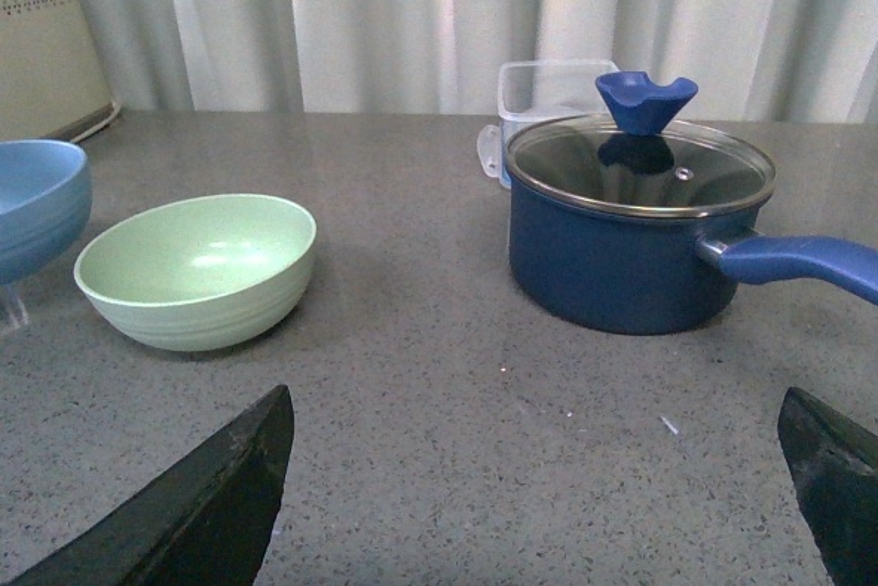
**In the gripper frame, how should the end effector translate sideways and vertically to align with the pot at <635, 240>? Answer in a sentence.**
To center the pot at <635, 240> on the tool axis, the gripper moves 7.9 cm to the right and 8.1 cm down.

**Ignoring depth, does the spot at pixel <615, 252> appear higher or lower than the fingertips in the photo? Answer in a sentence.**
The spot at pixel <615, 252> is higher in the photo.

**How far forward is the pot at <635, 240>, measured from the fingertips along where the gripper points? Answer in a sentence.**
The along-axis distance from the fingertips to the pot at <635, 240> works out to 21.7 cm.

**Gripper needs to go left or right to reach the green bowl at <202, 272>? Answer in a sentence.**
To reach the green bowl at <202, 272>, the hand has to go left.

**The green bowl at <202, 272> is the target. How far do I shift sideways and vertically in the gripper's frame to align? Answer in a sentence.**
To center the green bowl at <202, 272> on the tool axis, the gripper moves 19.8 cm to the left and 13.7 cm down.

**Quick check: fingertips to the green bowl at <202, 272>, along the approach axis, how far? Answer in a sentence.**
The green bowl at <202, 272> lies ahead of the gripper tips, along the gripper axis, by 27.5 cm.

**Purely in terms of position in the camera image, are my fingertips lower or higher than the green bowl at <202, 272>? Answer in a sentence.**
The fingertips are lower in the camera image.

